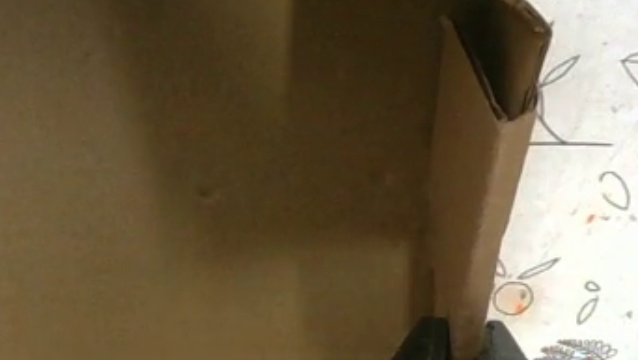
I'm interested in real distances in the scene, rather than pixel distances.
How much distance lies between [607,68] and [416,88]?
1.52 inches

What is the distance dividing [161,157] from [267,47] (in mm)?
30

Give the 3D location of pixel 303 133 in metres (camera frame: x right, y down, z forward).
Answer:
(-0.002, -0.009, 0.158)

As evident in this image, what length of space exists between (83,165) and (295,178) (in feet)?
0.129

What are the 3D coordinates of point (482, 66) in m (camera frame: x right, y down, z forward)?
(0.026, -0.018, 0.126)

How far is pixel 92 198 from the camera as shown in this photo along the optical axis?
0.540ft

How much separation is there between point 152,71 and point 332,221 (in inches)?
1.73

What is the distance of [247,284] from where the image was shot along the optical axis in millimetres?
172

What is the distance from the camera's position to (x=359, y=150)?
0.522ft

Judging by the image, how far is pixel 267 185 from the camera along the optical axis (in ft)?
0.534

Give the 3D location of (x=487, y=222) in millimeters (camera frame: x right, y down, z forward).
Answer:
(24, 6, 114)

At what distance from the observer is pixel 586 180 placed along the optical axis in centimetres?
16.6

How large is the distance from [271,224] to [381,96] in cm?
3.5

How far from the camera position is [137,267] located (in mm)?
171

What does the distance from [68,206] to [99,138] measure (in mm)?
16

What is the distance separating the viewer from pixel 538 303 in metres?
0.180

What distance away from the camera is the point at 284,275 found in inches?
6.75

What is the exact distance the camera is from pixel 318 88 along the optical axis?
154mm
